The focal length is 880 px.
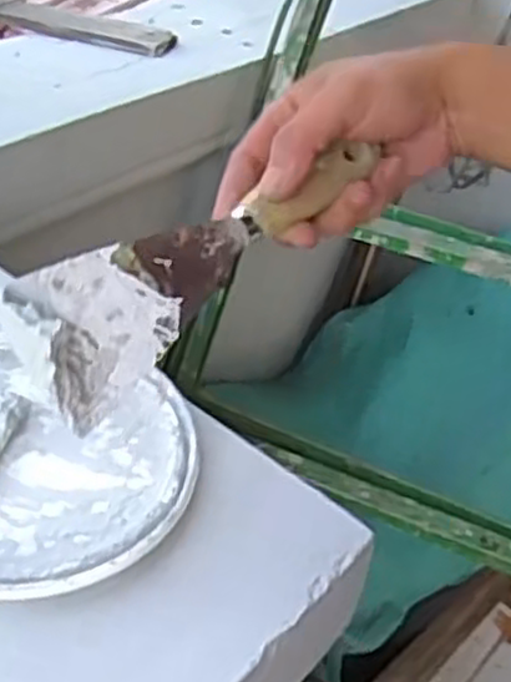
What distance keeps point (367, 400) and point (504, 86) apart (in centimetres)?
99.9

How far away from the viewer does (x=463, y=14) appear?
4.121 ft

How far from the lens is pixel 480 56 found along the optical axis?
0.412 meters

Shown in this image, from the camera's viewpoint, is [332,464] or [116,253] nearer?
[116,253]

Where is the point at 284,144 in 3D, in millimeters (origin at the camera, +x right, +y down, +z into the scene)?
(13, -89, 394)

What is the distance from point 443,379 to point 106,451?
0.977 meters

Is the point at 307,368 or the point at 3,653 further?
the point at 307,368

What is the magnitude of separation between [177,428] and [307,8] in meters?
0.539

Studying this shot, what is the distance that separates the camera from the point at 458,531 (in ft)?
3.361

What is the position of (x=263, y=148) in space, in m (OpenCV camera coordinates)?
(0.004, -0.094, 0.426)

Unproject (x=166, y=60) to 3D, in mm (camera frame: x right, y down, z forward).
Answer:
(-98, -311, 944)

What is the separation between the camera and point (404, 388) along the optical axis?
1388 millimetres

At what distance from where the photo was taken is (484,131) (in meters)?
0.421

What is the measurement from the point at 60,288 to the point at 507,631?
52.81 inches

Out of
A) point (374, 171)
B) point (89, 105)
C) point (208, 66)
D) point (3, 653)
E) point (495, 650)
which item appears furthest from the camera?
point (495, 650)

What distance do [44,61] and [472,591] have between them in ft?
3.209

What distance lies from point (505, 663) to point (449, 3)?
0.994 meters

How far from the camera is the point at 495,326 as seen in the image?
137.8cm

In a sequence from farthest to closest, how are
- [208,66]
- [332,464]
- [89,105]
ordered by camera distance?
[332,464], [208,66], [89,105]

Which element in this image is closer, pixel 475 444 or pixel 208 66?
pixel 208 66

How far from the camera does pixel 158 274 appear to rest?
1.280 feet

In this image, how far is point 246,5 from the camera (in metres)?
1.126

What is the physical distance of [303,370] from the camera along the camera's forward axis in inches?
54.75
